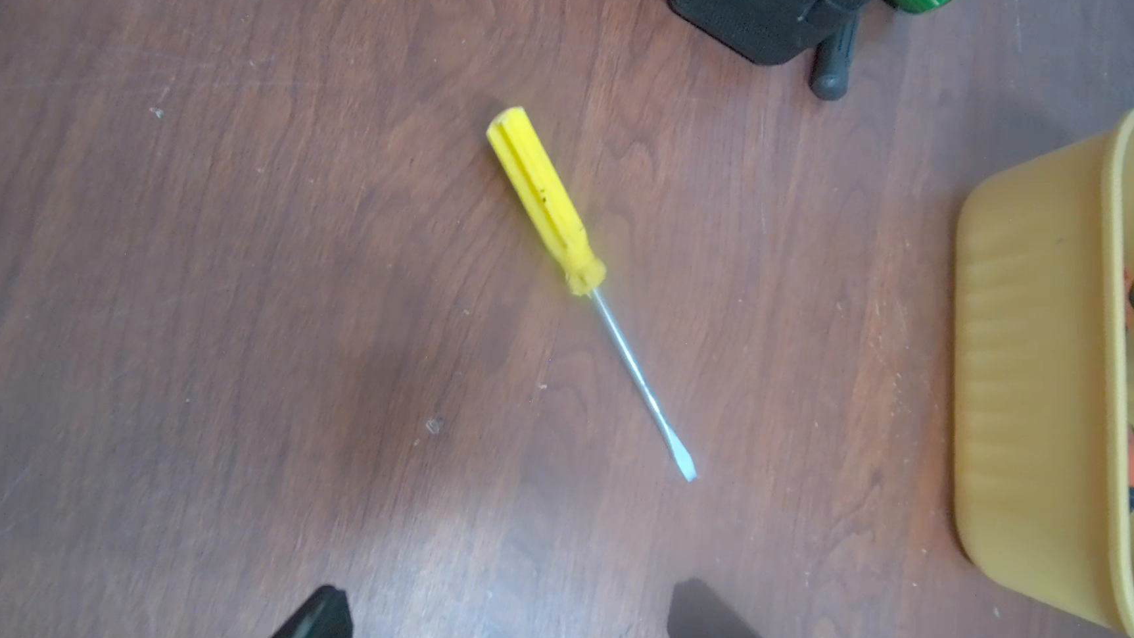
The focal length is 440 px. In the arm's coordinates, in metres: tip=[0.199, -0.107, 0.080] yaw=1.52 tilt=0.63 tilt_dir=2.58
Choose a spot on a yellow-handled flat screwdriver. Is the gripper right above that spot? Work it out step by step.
Yellow-handled flat screwdriver: pixel (542, 200)
Spot straight below the gripper: (449, 502)
Offset right in the image ≈ 0.030 m
Offset up in the image ≈ 0.106 m
Image right, in the arm's axes = (cos(yaw), sin(yaw)) = (cos(1.52), sin(1.52)) = (0.051, 0.999)
Image up, in the arm's axes = (-sin(yaw), cos(yaw)) = (-0.999, 0.051)
Move = offset right · image right + offset up · image up = 0.030 · (0.051, 0.999) + 0.106 · (-0.999, 0.051) = (-0.104, 0.035) m
Goal = tip + move = (0.199, -0.107) + (-0.104, 0.035) = (0.095, -0.072) m
Length of the move = √((-0.104)² + 0.035²) = 0.110 m
Lined up (within 0.02 m)? 0.110 ≥ 0.02, so no
